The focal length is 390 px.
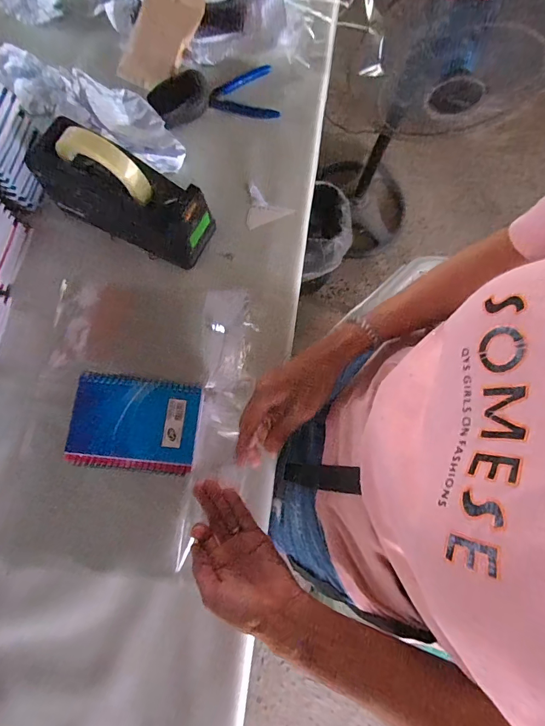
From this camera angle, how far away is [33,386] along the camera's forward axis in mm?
468

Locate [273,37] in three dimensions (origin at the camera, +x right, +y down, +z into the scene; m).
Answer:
(0.001, -0.486, 0.576)

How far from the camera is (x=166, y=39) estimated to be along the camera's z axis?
54.2cm

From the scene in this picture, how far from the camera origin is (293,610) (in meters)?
0.336

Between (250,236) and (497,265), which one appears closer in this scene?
(497,265)

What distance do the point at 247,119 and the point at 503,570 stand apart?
1.946ft

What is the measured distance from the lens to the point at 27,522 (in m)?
0.439

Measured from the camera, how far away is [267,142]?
0.543 meters

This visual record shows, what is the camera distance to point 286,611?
336mm

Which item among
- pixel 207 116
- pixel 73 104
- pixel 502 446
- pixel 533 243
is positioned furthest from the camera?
pixel 207 116

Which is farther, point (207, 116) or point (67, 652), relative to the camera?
point (207, 116)

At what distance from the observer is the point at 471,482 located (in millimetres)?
208

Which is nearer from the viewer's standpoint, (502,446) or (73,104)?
(502,446)

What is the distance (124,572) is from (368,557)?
273 mm

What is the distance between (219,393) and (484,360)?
0.314 m

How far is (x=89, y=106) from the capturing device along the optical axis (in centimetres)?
48.5

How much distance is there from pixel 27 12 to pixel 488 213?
1.410 meters

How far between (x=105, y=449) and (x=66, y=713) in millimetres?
260

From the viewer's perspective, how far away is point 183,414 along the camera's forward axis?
0.418 m

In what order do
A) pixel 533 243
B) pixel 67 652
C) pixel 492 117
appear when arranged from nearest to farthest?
pixel 533 243 < pixel 67 652 < pixel 492 117

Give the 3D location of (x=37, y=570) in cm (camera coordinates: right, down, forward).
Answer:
(-25.6, 22.6, 42.6)

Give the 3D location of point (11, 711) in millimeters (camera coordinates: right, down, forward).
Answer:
(-256, 342, 386)

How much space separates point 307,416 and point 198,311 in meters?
0.209
